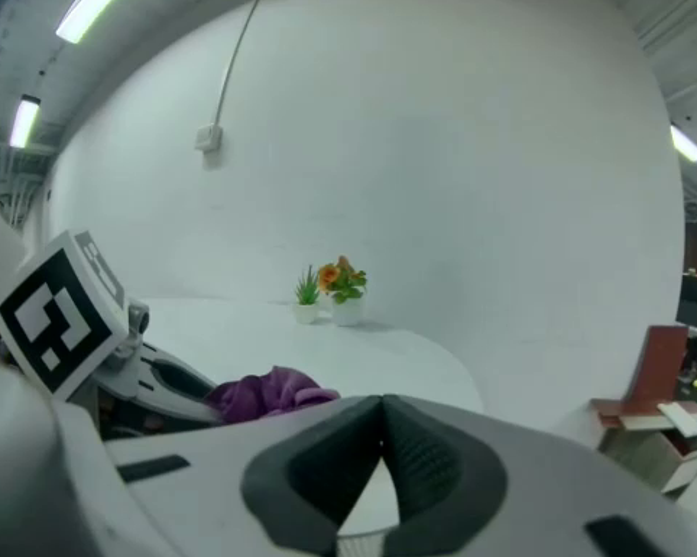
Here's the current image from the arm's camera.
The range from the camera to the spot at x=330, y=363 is 33.0 cm.
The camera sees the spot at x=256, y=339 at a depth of 42.1 cm.
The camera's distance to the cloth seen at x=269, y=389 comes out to 17.5 cm.
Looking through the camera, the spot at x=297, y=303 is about 51.3 cm away.
